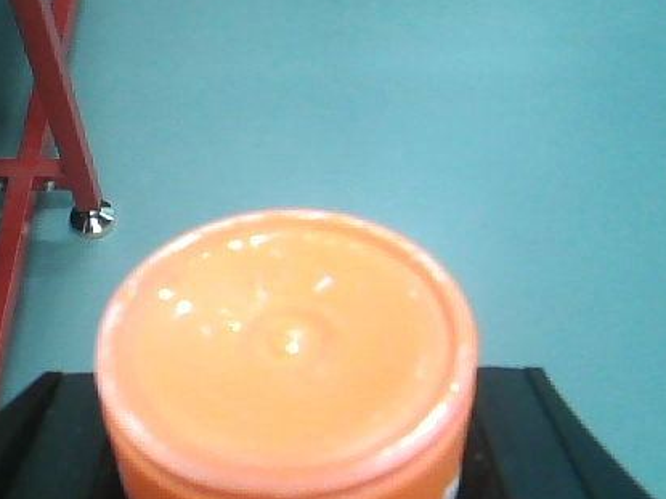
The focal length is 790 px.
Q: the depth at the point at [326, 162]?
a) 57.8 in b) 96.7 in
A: a)
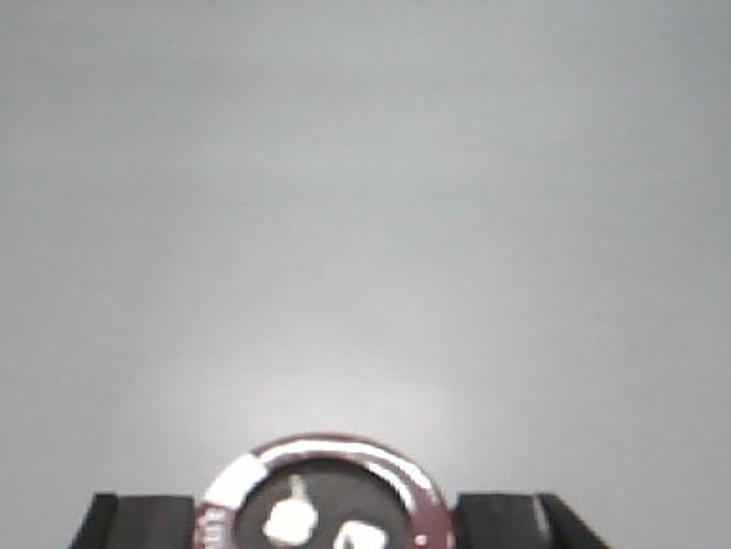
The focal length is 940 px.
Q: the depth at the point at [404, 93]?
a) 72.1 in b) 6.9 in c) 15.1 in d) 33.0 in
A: a)
